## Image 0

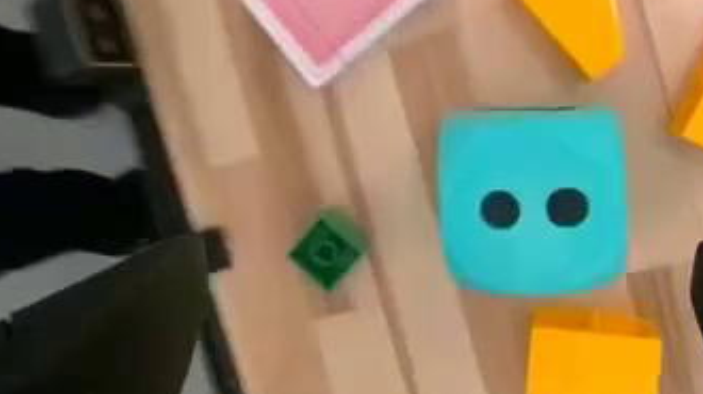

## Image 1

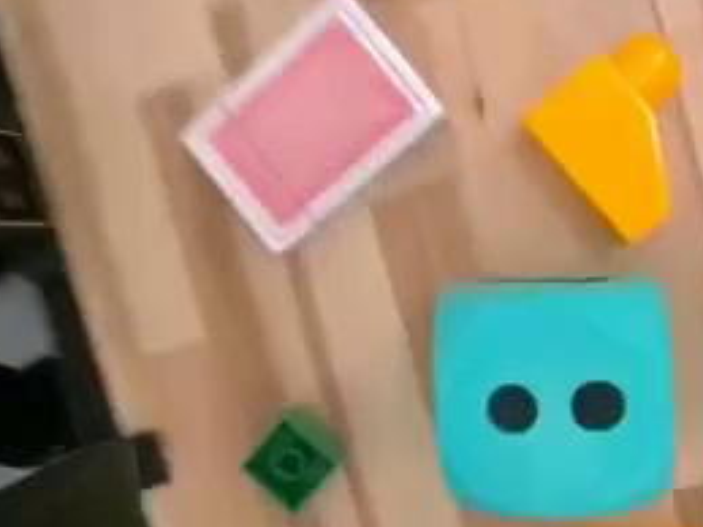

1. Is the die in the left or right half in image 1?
Right
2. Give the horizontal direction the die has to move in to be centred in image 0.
Left
